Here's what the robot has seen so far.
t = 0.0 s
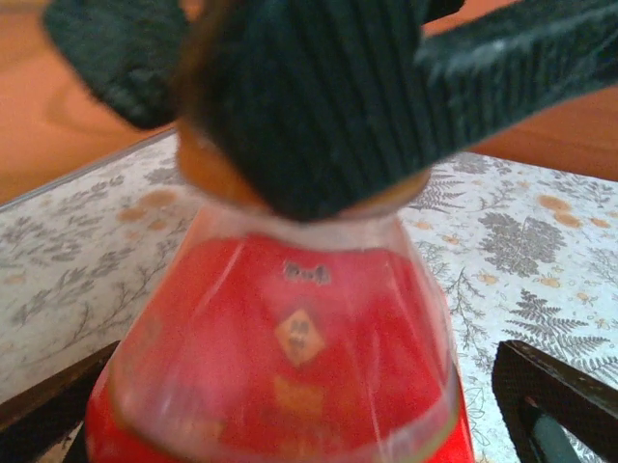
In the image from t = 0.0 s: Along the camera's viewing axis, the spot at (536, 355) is 8.3 cm out.
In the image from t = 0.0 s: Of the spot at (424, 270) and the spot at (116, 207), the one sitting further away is the spot at (116, 207).
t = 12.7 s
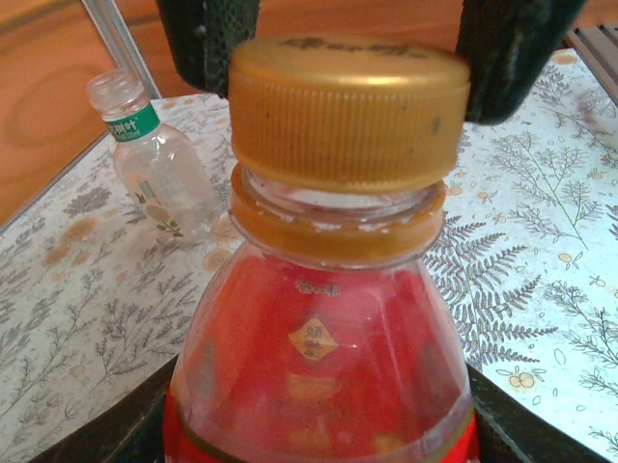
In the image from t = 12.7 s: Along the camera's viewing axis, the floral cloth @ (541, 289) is 26.0 cm out.
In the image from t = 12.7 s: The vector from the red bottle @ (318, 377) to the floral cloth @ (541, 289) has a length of 25.8 cm.
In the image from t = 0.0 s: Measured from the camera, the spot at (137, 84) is 4.6 cm away.
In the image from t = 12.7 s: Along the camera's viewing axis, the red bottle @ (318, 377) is 5.9 cm out.
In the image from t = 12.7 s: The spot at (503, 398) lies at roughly 6.5 cm from the camera.
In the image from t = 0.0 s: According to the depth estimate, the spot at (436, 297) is 31.8 cm from the camera.
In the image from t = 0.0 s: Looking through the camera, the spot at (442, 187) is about 49.6 cm away.
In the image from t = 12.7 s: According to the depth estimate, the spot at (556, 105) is 41.8 cm from the camera.
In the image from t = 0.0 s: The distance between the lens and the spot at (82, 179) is 45.9 cm.
